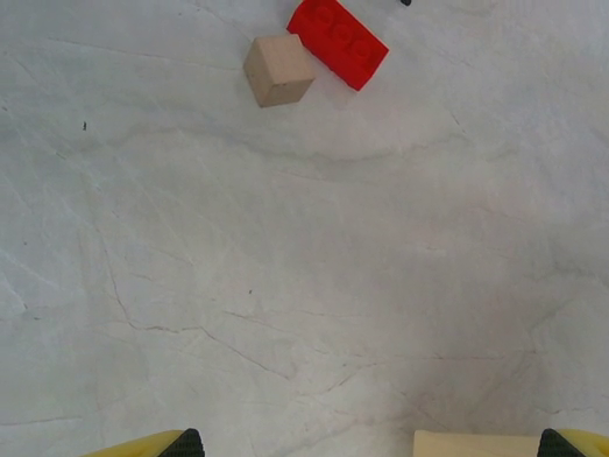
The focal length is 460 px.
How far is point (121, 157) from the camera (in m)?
0.25
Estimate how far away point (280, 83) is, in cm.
27.1
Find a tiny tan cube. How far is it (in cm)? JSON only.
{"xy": [277, 67], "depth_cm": 27.2}
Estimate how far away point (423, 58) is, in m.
0.37
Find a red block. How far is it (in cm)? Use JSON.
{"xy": [332, 34], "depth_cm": 30.4}
